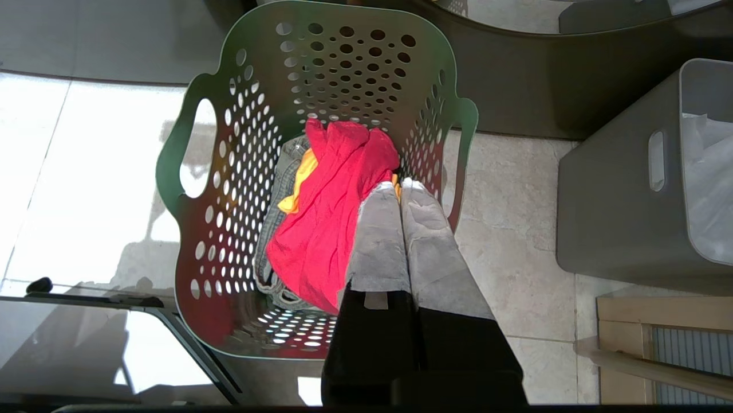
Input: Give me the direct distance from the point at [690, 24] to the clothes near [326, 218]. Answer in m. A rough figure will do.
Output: 0.51 meters
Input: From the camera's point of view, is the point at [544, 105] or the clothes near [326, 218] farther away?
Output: the point at [544, 105]
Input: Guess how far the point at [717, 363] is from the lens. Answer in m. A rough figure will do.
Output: 0.46 meters
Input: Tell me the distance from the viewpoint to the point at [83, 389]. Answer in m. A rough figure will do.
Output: 0.38 meters
